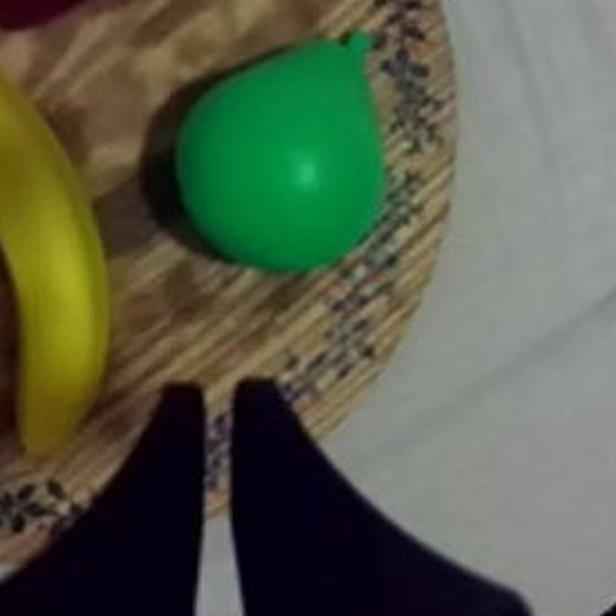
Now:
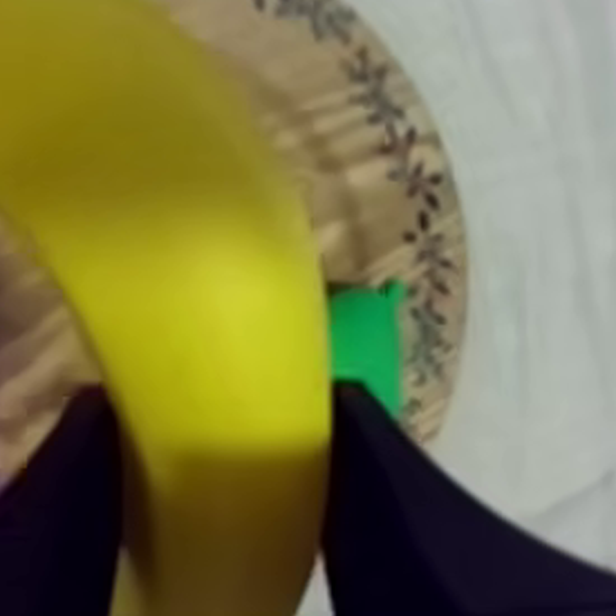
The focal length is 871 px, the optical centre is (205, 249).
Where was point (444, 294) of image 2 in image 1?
[419, 41]
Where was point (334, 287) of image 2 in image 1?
[277, 53]
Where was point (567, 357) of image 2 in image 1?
[592, 104]
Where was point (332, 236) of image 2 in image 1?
out of view
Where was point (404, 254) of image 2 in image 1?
[359, 0]
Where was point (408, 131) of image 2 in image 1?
out of view
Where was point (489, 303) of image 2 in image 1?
[481, 49]
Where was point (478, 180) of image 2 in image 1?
out of view
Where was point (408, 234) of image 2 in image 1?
out of view
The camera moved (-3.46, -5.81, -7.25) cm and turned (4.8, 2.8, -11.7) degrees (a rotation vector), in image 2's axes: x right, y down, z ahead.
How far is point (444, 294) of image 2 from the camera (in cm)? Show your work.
In image 1: (419, 41)
Lens distortion: too large to triangulate
Estimated depth ≈ 40.2 cm
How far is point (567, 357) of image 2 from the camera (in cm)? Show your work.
In image 1: (592, 104)
Lens distortion: too large to triangulate
Estimated depth ≈ 43.9 cm
